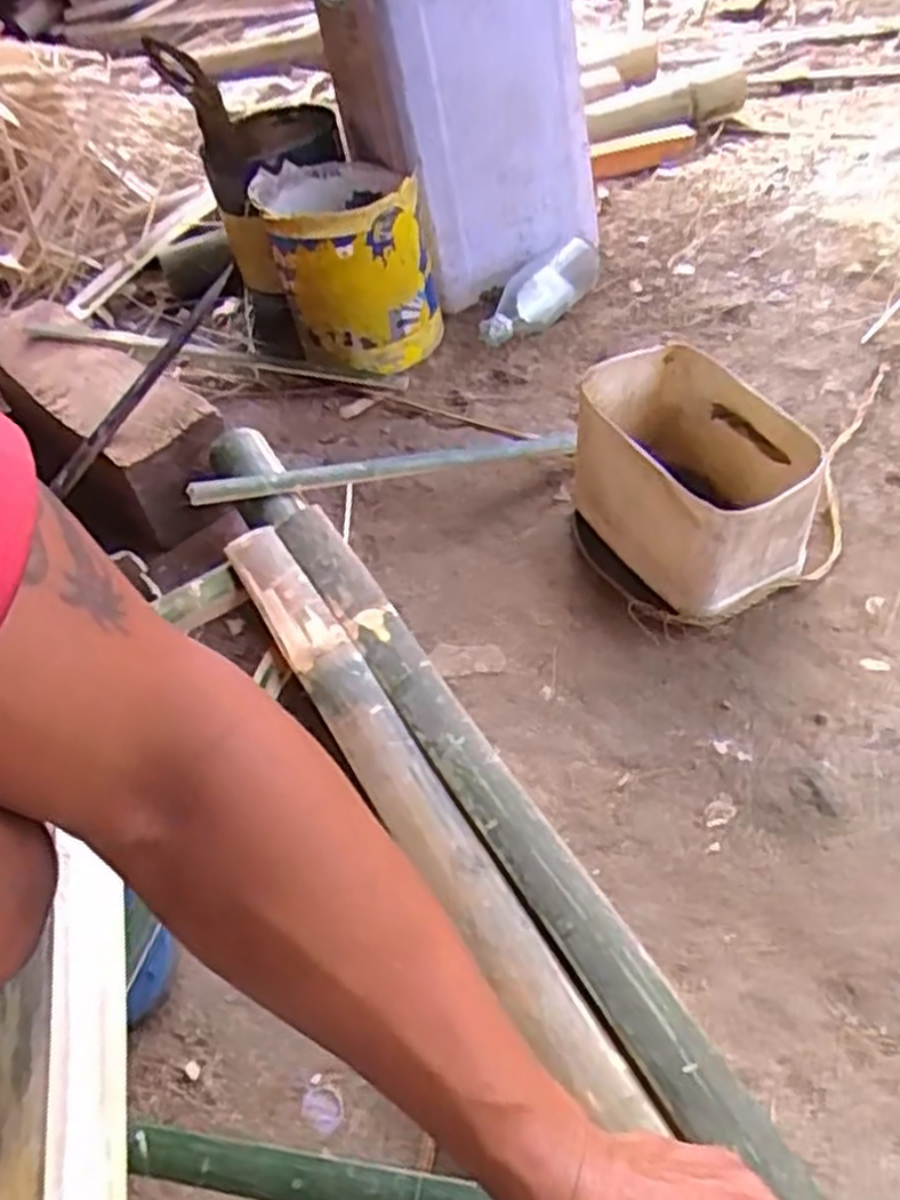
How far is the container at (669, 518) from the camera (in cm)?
67.5
